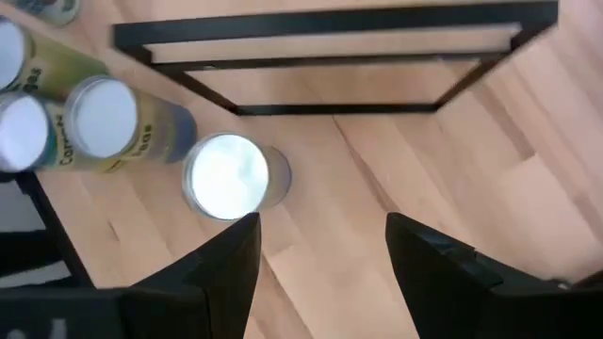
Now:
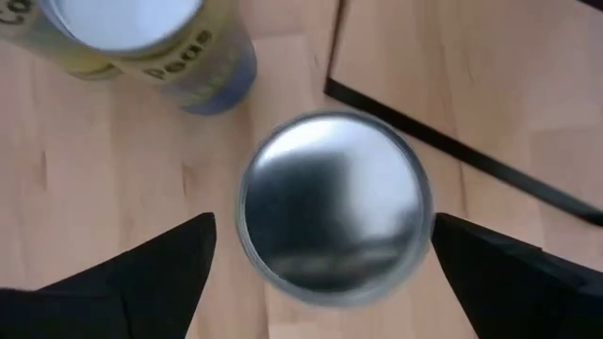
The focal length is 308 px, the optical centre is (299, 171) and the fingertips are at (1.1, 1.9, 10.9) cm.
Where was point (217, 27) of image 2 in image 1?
[152, 118]
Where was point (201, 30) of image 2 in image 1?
[144, 126]
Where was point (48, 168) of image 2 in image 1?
[115, 229]
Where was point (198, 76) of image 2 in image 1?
[157, 144]
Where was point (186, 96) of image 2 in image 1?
[161, 156]
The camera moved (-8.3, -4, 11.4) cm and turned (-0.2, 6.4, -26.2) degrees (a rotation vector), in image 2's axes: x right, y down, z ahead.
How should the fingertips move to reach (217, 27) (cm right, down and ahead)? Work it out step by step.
Same point in image 1: (152, 118)
Lens distortion: small
With the camera's turn undone = (152, 118) rotated by (0.2, -6.4, 26.2) degrees = (150, 43)
Disparity in x = 150 - 217 = -67 px
Pixels from centre = 150 - 299 = -149 px
Depth = (focal length * move right - pixels from centre * move ahead) / disparity = (308 * (-8.3) - (-149) * 11.4) / (-67) = (-2556.4 - (-1698.6)) / (-67) = -857.8 / (-67) = 12.8 cm
Right of the camera = (x - centre x) * depth / focal length = (217 - 299) * 12.8 / 308 = -3.4 cm
Down from the camera = (y - centre y) * depth / focal length = (27 - 171) * 12.8 / 308 = -6.0 cm
From the fingertips = (right, down, depth) - fingertips = (-3.4, -6.0, 12.8) - (1.1, 1.9, 10.9) = (-4.5, -7.9, 1.9) cm
Between the fingers? no
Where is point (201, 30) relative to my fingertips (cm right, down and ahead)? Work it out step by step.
Same point in image 1: (144, 126)
Lens distortion: small
With the camera's turn undone = (144, 126) rotated by (0.2, -6.4, 26.2) degrees = (139, 46)
Disparity in x = 139 - 201 = -62 px
Pixels from centre = 139 - 299 = -160 px
Depth = (focal length * move right - pixels from centre * move ahead) / disparity = (308 * (-8.3) - (-160) * 11.4) / (-62) = (-2556.4 - (-1824)) / (-62) = -732.4 / (-62) = 11.8 cm
Right of the camera = (x - centre x) * depth / focal length = (201 - 299) * 11.8 / 308 = -3.8 cm
Down from the camera = (y - centre y) * depth / focal length = (30 - 171) * 11.8 / 308 = -5.4 cm
From the fingertips = (right, down, depth) - fingertips = (-3.8, -5.4, 11.8) - (1.1, 1.9, 10.9) = (-4.9, -7.3, 0.9) cm
Between the fingers? no
